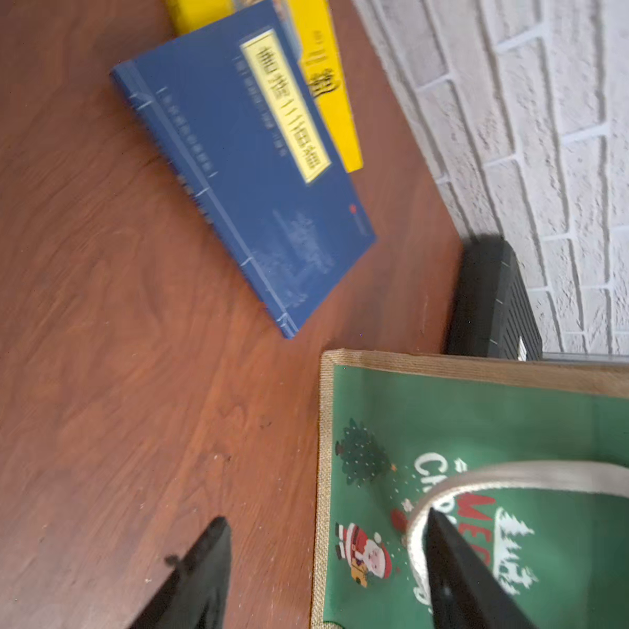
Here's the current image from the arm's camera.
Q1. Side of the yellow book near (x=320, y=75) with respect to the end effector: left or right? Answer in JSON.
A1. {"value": "left"}

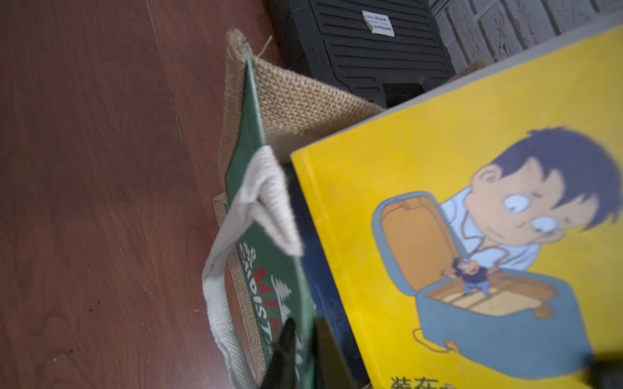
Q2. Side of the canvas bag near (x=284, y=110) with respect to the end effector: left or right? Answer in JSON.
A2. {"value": "left"}

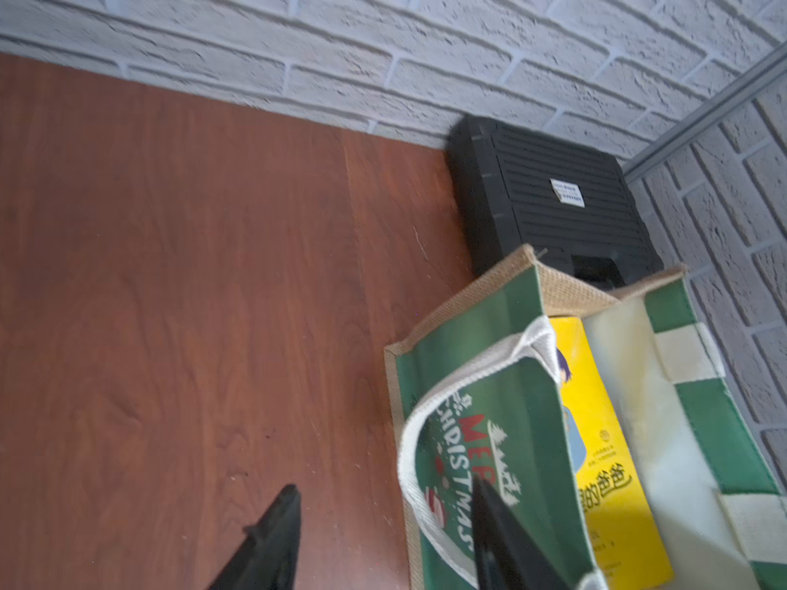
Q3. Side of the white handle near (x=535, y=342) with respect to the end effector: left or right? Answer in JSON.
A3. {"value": "right"}

